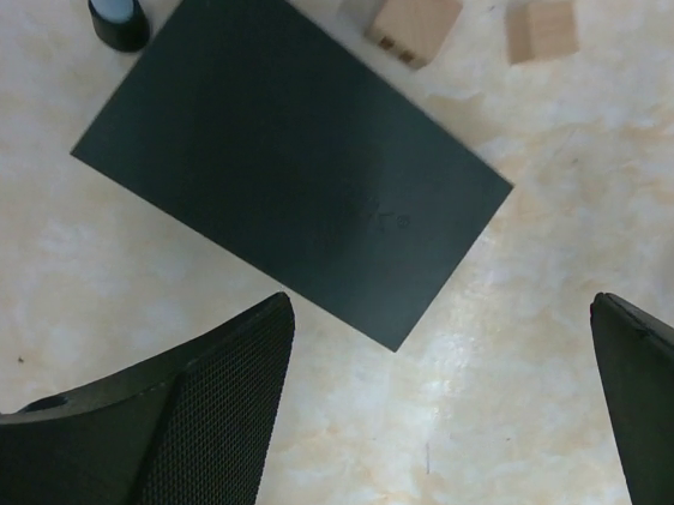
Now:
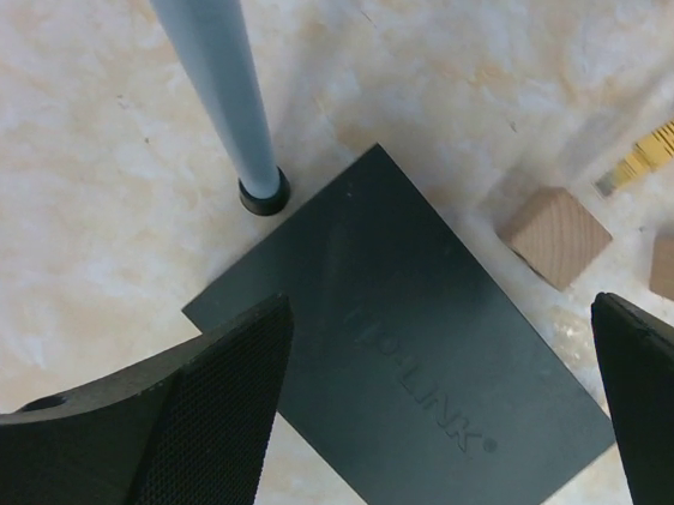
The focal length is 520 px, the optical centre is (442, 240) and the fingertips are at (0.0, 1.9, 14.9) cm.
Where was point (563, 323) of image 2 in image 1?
[442, 107]
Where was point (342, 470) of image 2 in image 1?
[278, 275]
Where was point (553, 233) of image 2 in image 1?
[409, 7]
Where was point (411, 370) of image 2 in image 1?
[315, 166]
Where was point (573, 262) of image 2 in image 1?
[433, 32]
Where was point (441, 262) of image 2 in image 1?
[324, 70]
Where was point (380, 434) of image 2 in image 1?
[303, 234]
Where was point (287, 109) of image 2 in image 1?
out of view
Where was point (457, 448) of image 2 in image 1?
[374, 228]
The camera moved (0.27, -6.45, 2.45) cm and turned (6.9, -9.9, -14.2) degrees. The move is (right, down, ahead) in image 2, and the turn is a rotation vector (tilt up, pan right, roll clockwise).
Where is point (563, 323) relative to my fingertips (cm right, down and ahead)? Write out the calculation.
In image 1: (442, 107)
Lens distortion: small
With the camera's turn undone = (442, 107) rotated by (-6.9, 9.9, 14.2) degrees = (556, 185)
Parallax in y = 185 - 323 = -138 px
Pixels from centre = 185 - 240 = -55 px
Depth = (focal length · move down - pixels from centre · move ahead) / parallax = (520 · (-6.45) - (-55) · 2.45) / (-138) = (-3354 - (-134.75)) / (-138) = -3219.25 / (-138) = 23.3 cm
Right of the camera = (x - centre x) · depth / focal length = (563 - 442) · 23.3 / 520 = 5.4 cm
Down from the camera = (y - centre y) · depth / focal length = (323 - 240) · 23.3 / 520 = 3.7 cm
From the fingertips = (right, down, depth) - fingertips = (5.4, 3.7, 23.3) - (0.0, 1.9, 14.9) = (5.4, 1.8, 8.4) cm
Between the fingers? no
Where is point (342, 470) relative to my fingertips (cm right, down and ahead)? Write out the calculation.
In image 1: (278, 275)
Lens distortion: small
With the camera's turn undone = (278, 275) rotated by (-6.9, 9.9, 14.2) degrees = (360, 306)
Parallax in y = 306 - 470 = -164 px
Pixels from centre = 306 - 240 = 66 px
Depth = (focal length · move down - pixels from centre · move ahead) / parallax = (520 · (-6.45) - 66 · 2.45) / (-164) = (-3354 - 161.7) / (-164) = -3515.7 / (-164) = 21.4 cm
Right of the camera ≈ -4.2 cm
Down from the camera ≈ 9.6 cm
From the fingertips = (right, down, depth) - fingertips = (-4.2, 9.6, 21.4) - (0.0, 1.9, 14.9) = (-4.2, 7.7, 6.5) cm
Between the fingers? no
